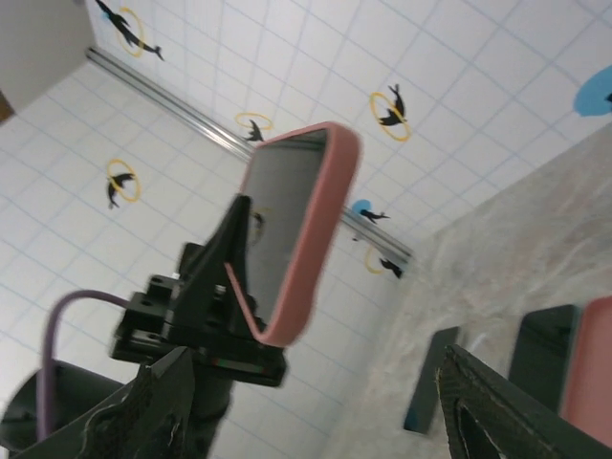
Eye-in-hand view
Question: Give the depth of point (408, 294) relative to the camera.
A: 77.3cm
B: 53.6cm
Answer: A

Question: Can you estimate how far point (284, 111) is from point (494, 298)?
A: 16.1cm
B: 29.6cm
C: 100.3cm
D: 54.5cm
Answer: D

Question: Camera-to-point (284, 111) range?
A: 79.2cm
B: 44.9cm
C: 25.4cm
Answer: A

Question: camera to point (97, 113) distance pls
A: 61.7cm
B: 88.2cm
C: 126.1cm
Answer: B

